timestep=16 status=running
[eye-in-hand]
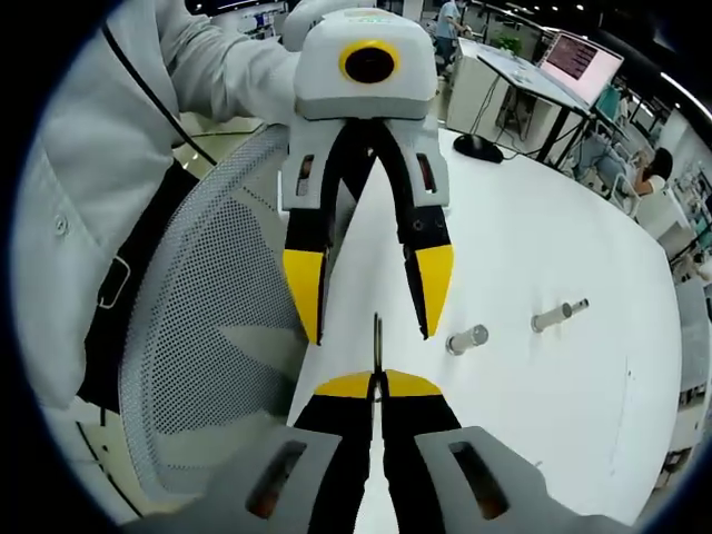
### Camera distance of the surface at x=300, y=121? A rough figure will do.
Its depth is about 12 centimetres.

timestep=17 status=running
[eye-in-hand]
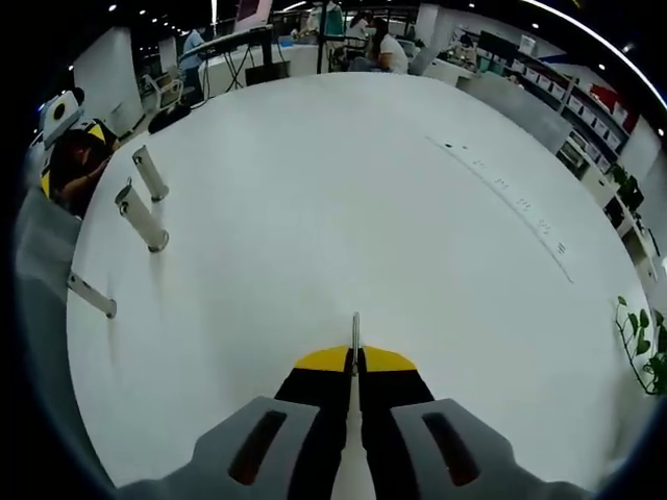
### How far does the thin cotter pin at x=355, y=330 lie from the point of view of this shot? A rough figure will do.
About 13 centimetres from the camera.

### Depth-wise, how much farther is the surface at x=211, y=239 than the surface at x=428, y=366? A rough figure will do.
4 centimetres.

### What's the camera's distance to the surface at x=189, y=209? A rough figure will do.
Depth: 17 centimetres.

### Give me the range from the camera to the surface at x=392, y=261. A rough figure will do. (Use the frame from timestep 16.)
Estimated at 29 centimetres.

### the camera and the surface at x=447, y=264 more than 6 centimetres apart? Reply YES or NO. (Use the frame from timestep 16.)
YES

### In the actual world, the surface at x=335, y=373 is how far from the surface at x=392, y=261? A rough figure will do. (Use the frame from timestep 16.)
Just about 15 centimetres.

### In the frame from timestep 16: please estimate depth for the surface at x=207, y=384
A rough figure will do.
17 centimetres from the camera.

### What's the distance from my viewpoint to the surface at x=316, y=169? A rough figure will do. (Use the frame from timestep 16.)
Depth: 12 centimetres.

